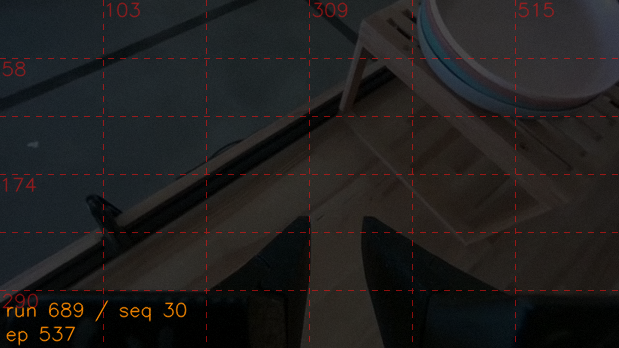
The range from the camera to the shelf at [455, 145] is 474 mm.
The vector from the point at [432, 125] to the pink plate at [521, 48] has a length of 204 mm.
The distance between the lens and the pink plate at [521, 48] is 287 mm.
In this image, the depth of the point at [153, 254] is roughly 366 mm.
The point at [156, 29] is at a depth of 1687 mm.
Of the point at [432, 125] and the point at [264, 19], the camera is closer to the point at [432, 125].
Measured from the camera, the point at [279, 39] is 1748 mm away.
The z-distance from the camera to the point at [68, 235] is 1192 mm.
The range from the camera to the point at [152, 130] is 1418 mm.
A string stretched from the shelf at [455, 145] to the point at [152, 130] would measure 1344 mm.
